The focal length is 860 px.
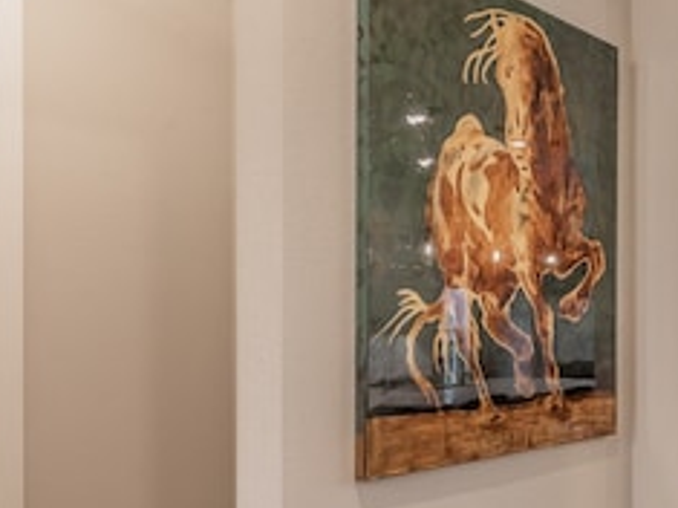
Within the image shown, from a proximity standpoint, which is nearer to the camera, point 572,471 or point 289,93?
point 289,93

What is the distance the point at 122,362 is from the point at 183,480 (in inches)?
18.2

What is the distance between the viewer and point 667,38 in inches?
97.8

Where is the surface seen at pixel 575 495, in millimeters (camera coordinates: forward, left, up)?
(2277, -649, -670)

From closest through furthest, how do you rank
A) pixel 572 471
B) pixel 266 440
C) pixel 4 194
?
pixel 266 440 → pixel 572 471 → pixel 4 194

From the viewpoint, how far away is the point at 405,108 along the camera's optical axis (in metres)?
1.92

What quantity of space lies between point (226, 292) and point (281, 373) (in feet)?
5.19

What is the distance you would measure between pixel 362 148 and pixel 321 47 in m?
0.21

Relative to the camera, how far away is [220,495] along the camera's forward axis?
10.5 feet

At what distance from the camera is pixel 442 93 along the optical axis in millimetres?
2000

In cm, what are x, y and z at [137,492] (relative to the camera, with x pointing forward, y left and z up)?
(305, 64, -80)

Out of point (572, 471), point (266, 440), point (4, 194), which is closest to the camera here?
point (266, 440)

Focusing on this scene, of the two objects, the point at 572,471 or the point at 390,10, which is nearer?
the point at 390,10

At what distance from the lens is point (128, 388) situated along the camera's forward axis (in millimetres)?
3060

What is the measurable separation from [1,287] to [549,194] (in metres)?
1.63

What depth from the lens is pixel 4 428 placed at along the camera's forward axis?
9.16 feet

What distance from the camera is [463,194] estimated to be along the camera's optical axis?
6.60 feet

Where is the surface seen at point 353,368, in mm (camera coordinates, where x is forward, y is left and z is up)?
(1822, -36, -238)

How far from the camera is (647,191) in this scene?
2.48m

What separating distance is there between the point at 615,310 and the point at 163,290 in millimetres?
1561

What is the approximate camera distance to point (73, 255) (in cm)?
300

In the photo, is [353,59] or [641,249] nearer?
[353,59]

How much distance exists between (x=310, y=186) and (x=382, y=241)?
19 cm
